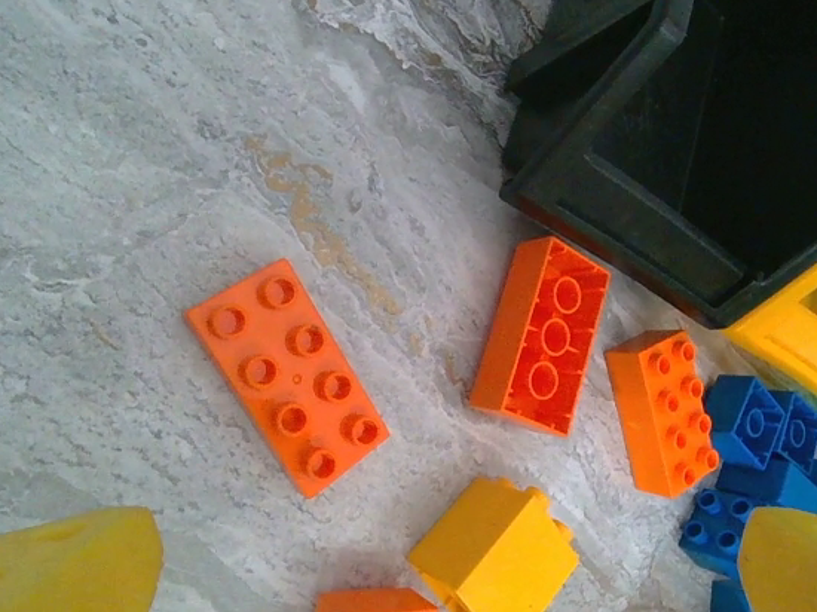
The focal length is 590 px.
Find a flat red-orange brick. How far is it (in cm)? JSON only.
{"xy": [288, 376], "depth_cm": 16.6}
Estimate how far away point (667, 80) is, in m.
0.271
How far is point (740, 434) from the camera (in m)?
0.264
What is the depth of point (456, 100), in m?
0.212
